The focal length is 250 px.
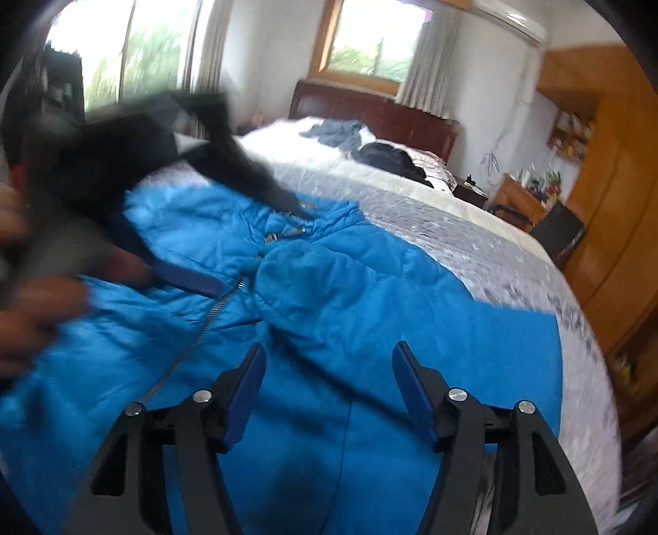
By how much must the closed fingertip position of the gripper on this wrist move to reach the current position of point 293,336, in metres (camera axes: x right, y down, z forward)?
(-0.027, 0.002, 0.045)

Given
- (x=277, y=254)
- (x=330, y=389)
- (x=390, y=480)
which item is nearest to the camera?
(x=390, y=480)

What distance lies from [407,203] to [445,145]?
93.05 inches

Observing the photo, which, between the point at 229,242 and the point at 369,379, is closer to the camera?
the point at 369,379

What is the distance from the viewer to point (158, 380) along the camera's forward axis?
0.130 metres

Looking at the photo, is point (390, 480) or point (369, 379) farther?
point (369, 379)

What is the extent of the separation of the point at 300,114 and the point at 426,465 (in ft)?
9.962

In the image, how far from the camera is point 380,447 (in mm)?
132

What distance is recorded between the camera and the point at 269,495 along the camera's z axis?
9.6 cm

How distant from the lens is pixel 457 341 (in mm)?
184

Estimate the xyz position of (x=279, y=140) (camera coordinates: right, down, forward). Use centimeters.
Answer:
(-40.3, -110.7, 174.7)

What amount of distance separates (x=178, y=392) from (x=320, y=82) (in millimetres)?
3047

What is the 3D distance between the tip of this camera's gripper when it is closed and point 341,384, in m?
0.043

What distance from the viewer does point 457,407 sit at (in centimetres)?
6.5

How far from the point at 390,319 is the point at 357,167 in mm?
510

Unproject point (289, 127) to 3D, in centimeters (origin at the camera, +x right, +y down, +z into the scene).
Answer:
(-40.1, -151.0, 213.0)

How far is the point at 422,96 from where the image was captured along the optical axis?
1917 mm

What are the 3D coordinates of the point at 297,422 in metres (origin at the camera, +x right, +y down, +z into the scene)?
(-0.020, 0.085, 0.134)

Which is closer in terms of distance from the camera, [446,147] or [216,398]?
[216,398]

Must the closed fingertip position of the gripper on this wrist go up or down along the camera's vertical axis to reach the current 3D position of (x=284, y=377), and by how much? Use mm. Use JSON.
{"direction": "down", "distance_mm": 27}

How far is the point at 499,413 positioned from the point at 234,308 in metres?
0.187

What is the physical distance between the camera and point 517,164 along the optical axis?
6.789 feet

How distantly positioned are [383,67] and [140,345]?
3092mm

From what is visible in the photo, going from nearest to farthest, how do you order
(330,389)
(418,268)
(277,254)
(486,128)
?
(330,389) → (277,254) → (418,268) → (486,128)

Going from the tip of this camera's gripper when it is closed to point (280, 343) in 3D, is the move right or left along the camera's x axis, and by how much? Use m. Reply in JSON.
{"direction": "left", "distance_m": 0.037}

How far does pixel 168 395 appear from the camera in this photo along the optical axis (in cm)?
12.5

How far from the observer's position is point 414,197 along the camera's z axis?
0.513m
